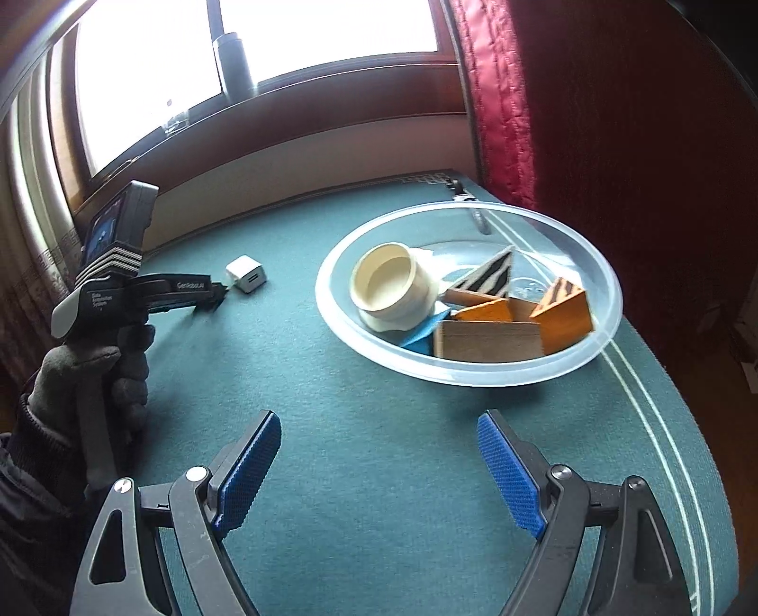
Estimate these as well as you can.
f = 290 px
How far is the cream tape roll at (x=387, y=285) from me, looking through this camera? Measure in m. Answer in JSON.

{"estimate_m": 0.197}

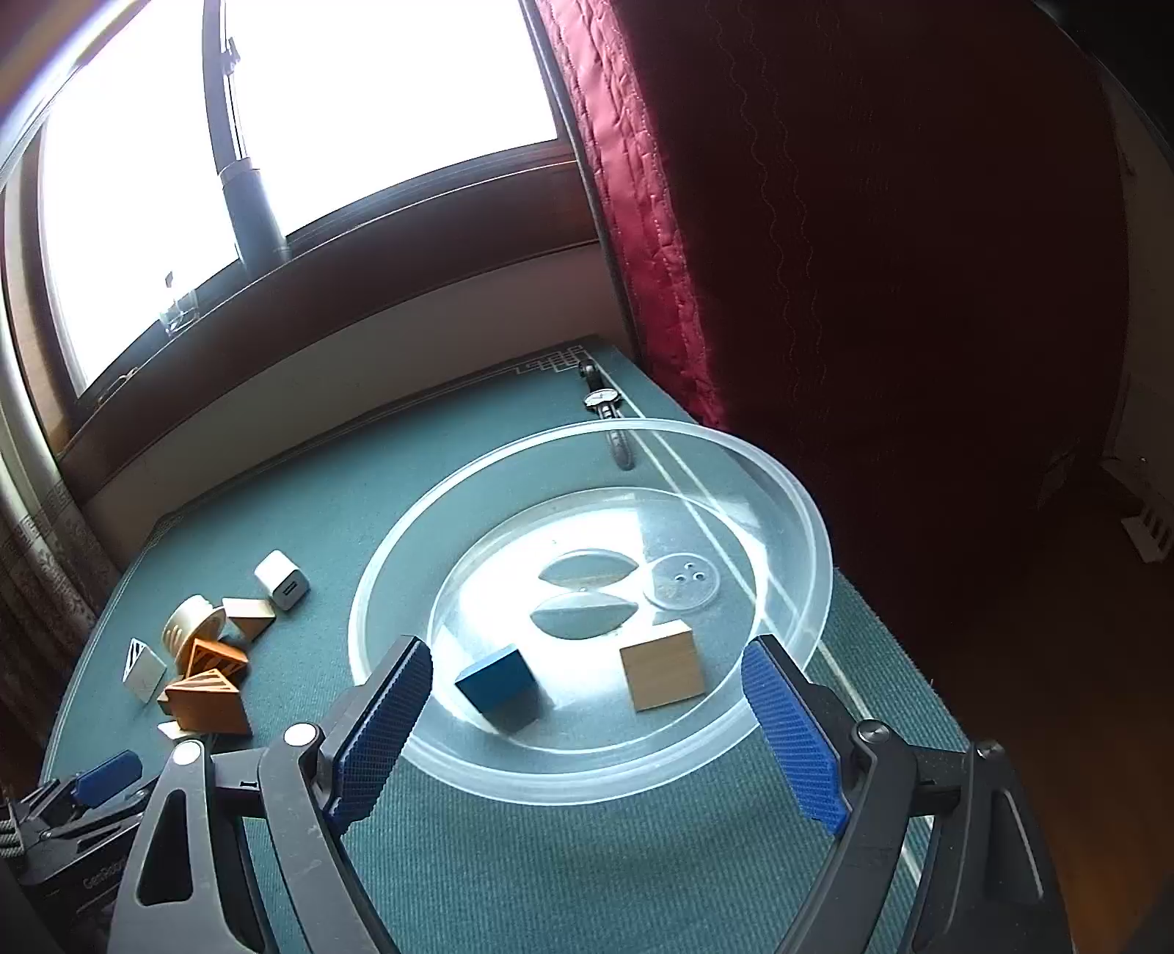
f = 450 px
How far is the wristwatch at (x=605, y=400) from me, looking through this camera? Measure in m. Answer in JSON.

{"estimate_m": 0.374}

